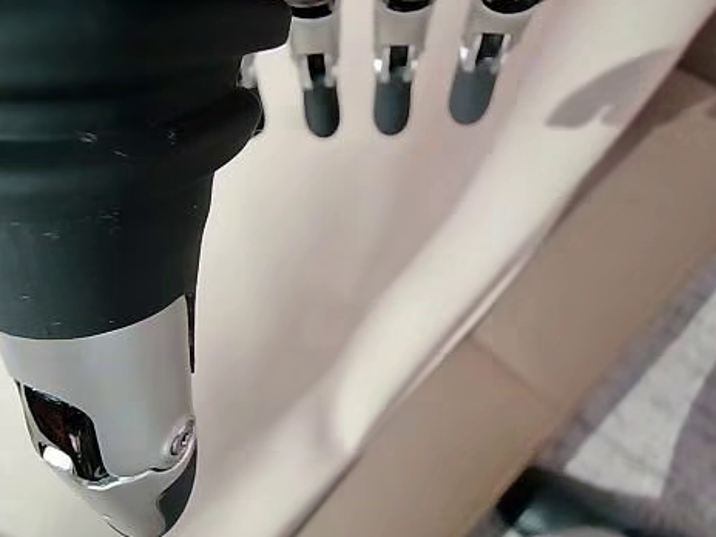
more distant: the surface at [573, 321] or the surface at [658, 330]: the surface at [658, 330]
the surface at [486, 536] behind the surface at [93, 386] (depth): 0.452 meters
